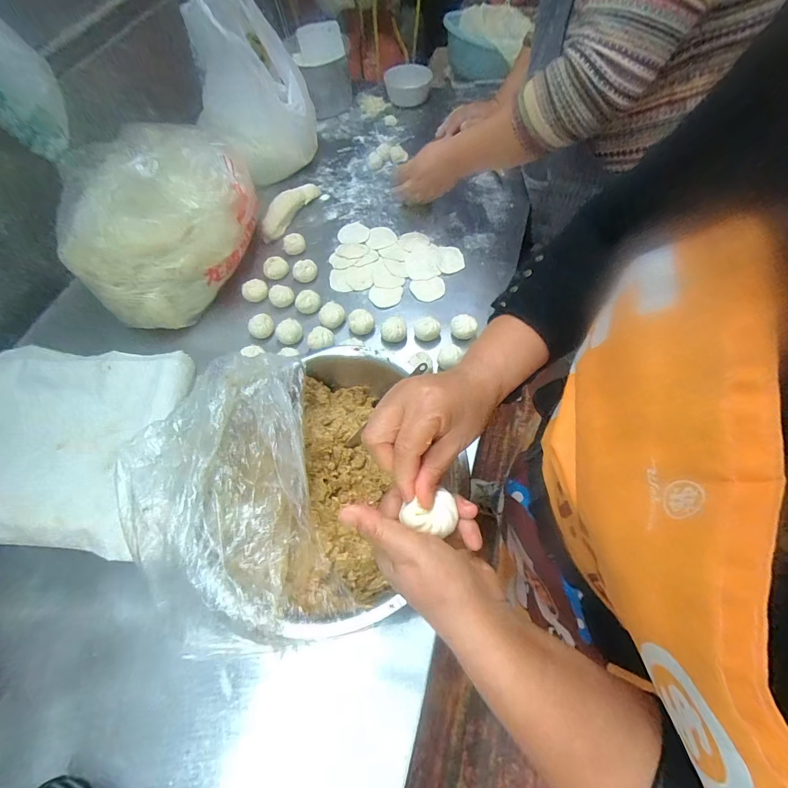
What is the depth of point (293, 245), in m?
0.712
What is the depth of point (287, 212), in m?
0.748
